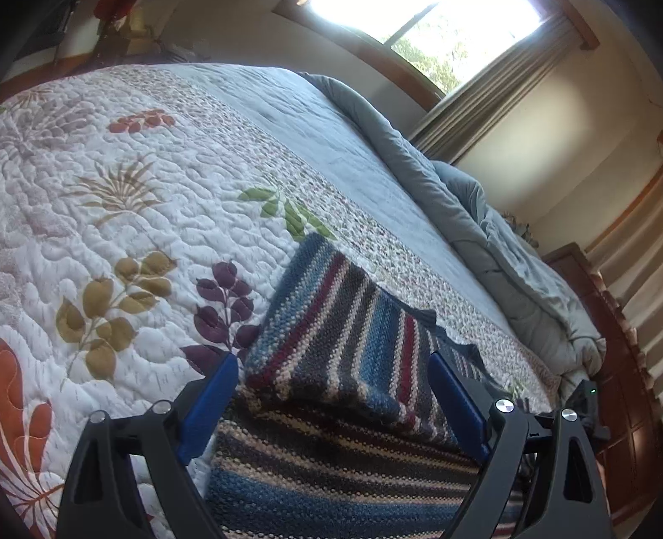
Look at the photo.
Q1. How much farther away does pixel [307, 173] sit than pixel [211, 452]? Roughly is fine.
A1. Around 340 millimeters, I think.

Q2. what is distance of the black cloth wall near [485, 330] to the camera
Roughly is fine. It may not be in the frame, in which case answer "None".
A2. None

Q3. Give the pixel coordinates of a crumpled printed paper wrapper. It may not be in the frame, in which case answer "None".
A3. None

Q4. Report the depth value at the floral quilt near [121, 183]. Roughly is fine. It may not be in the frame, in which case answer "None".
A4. The depth is 157 millimeters.

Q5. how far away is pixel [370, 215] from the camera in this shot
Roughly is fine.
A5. Roughly 526 millimeters from the viewpoint.

